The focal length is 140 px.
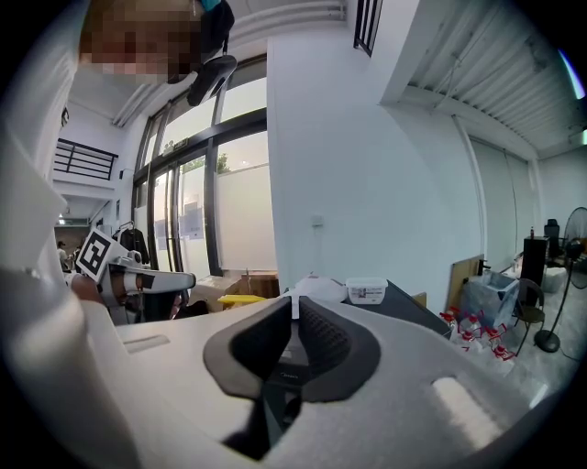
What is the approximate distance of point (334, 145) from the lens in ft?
3.489

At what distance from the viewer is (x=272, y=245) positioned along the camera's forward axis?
4.987 feet

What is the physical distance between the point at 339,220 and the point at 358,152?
617 mm

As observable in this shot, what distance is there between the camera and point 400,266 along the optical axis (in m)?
0.990

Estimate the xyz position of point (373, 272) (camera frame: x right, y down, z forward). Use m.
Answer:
(0.678, 0.337, 1.033)

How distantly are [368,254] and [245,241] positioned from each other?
1293 millimetres

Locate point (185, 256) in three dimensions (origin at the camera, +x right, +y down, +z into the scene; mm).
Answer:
(-1582, 358, 1760)

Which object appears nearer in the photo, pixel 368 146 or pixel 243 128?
pixel 368 146

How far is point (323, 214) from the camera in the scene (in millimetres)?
1099

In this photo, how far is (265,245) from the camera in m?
1.539

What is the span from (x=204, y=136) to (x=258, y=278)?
211.5cm

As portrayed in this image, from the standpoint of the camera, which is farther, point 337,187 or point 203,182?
point 203,182

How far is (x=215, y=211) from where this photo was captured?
5.424 feet

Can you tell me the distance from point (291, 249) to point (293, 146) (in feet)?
3.014

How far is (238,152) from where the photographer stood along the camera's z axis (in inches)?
62.53

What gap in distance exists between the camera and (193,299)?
3.778 feet

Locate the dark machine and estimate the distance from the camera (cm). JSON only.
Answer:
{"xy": [404, 307], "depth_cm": 40.6}

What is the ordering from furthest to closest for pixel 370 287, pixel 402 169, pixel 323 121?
pixel 323 121 → pixel 402 169 → pixel 370 287
